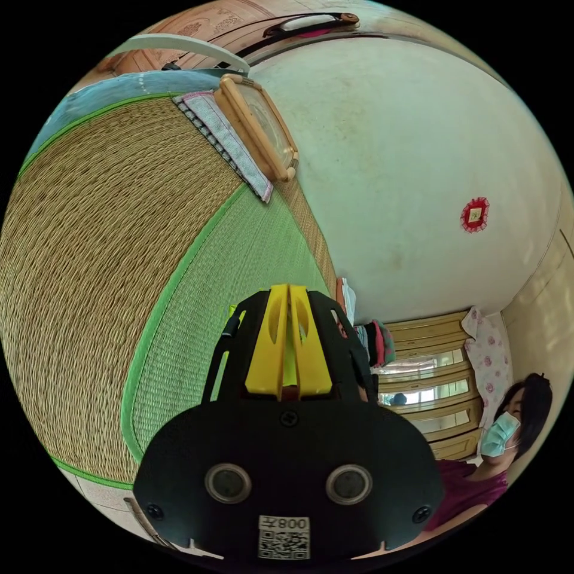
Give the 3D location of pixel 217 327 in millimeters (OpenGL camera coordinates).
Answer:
(-122, -60, -266)

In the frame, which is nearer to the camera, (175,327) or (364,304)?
(175,327)

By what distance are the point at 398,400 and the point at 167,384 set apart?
226.8 centimetres

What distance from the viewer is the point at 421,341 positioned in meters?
1.644

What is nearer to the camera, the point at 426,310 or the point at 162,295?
the point at 162,295

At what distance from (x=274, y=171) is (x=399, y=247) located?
1.033 m

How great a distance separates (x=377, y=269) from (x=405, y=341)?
122.0cm

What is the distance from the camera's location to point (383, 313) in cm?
182.2

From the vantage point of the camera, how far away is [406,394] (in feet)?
4.752

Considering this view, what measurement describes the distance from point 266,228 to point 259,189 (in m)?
0.118

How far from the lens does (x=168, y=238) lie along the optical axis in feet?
0.669

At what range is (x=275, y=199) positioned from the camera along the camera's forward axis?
0.551 metres

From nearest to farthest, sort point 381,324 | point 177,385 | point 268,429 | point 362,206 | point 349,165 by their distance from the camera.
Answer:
point 268,429
point 177,385
point 349,165
point 362,206
point 381,324

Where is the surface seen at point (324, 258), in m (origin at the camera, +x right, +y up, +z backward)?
(0.230, 0.219, -1.051)

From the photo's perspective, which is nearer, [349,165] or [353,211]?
[349,165]

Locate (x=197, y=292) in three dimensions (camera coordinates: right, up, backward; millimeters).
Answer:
(-145, 1, -242)

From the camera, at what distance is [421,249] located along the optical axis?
99.1 cm

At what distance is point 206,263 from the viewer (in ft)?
0.875

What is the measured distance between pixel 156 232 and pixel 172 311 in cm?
11.5

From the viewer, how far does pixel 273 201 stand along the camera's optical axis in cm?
53.1

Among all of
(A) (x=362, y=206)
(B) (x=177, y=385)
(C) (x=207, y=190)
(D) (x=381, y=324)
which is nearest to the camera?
(B) (x=177, y=385)

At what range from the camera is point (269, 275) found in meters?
0.447

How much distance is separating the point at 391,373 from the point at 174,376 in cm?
224.7
